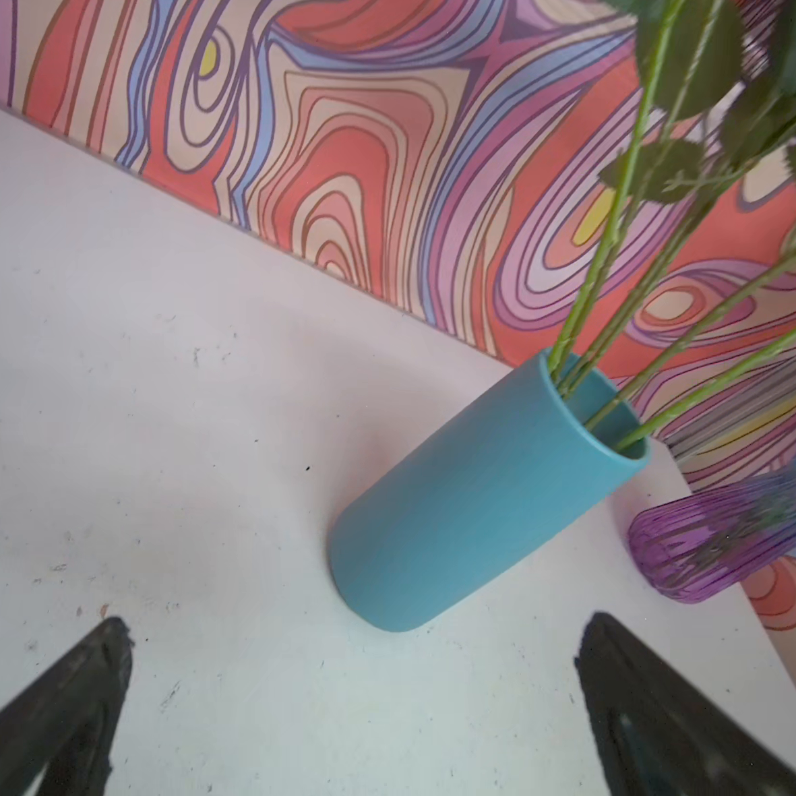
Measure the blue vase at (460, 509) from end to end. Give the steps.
Actual size ≈ 21.9 cm
Endpoints: (344, 600), (615, 390)
Size in the image = sqrt((615 - 344)^2 + (600 - 390)^2) = 343 px
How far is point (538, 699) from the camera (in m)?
0.37
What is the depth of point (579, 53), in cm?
46.2
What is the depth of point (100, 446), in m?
0.31
